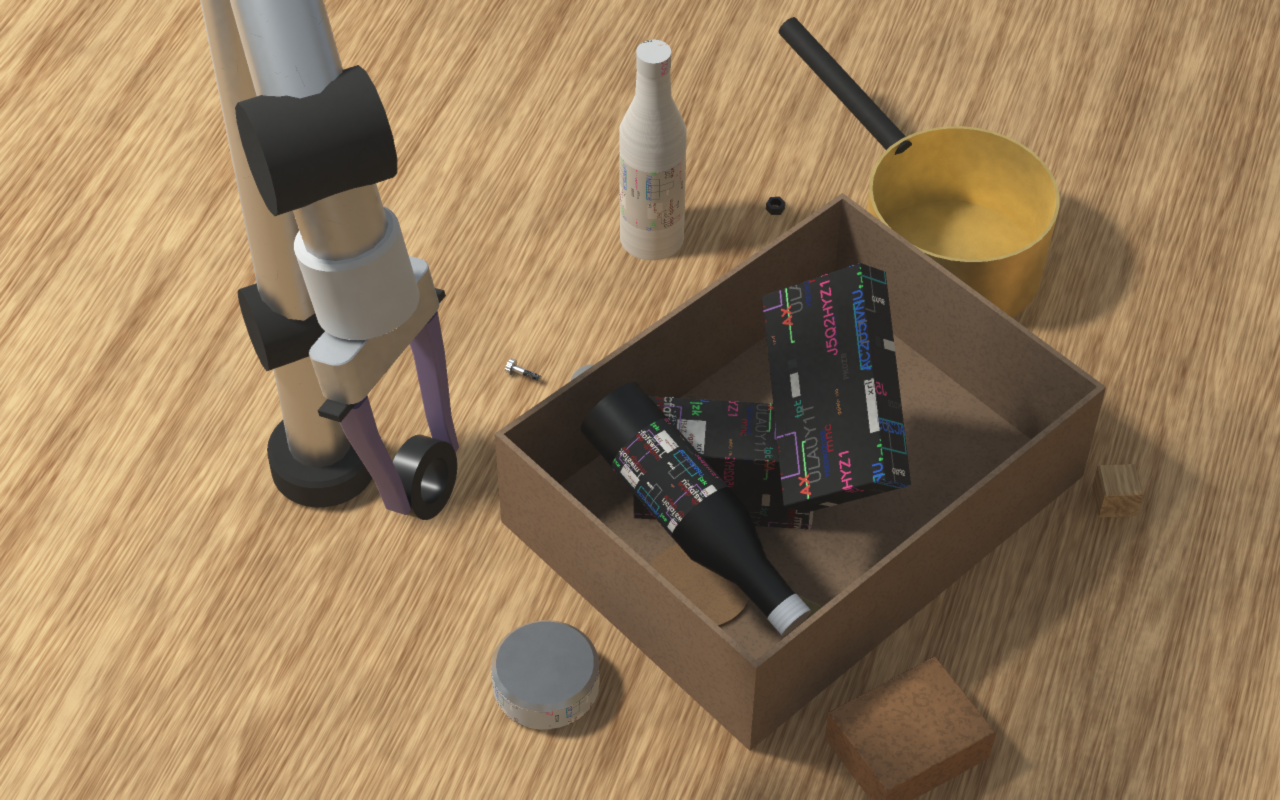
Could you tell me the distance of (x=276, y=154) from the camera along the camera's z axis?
1270 millimetres

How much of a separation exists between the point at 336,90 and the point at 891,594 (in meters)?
0.691

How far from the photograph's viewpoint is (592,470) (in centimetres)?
192.2

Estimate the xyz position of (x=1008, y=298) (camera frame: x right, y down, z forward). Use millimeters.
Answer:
(330, -91, 2006)

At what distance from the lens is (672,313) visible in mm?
1879

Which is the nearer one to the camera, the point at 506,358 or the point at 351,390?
the point at 351,390

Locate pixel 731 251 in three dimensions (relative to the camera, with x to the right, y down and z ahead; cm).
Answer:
(8.5, -13.8, 208.8)

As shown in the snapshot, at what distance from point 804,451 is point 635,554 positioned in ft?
0.537

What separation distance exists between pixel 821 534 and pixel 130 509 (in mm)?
585

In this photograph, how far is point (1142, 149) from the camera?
2175 mm

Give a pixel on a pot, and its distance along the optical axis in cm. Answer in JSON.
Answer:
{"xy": [953, 191], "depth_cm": 211.7}

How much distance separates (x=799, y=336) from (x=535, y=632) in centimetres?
31.7

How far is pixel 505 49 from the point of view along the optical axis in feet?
7.426

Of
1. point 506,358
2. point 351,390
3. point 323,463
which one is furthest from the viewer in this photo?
point 506,358

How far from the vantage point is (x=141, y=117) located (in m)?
2.200

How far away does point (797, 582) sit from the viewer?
6.065 feet

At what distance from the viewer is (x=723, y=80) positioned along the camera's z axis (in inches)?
88.00

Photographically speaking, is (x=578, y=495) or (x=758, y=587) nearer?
(x=758, y=587)
